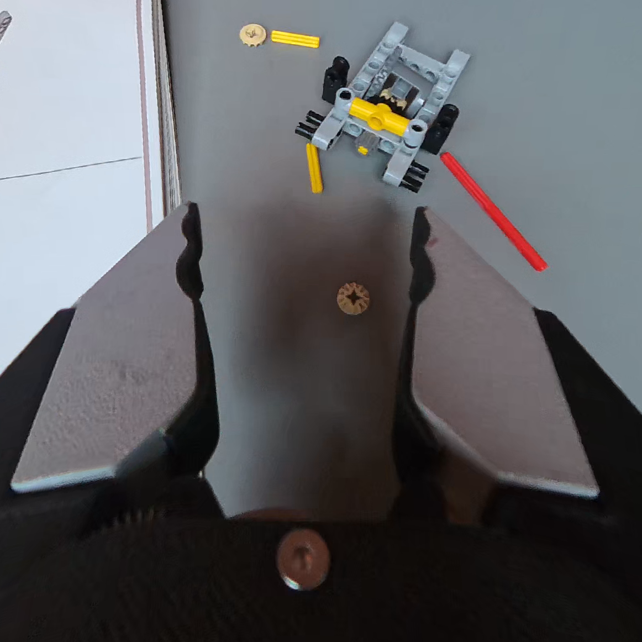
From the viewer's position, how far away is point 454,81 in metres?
0.192

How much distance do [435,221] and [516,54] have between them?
0.153m

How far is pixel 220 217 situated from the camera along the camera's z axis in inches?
7.06

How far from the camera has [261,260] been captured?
17.7 centimetres

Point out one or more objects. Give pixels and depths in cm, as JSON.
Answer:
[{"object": "tan gear", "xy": [352, 298], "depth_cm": 17.4}]

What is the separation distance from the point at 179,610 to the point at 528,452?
0.163ft

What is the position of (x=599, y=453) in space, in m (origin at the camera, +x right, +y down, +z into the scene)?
(0.040, 0.018, 0.070)

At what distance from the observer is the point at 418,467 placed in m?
0.080

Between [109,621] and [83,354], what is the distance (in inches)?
1.75

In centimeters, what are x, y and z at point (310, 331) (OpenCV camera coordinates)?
(-0.4, 0.2, 17.3)

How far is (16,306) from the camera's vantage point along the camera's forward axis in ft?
0.538

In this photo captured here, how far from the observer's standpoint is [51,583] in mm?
53

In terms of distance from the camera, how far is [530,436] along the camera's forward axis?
72 mm

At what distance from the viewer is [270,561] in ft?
0.181

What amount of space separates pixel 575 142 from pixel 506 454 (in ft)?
0.616
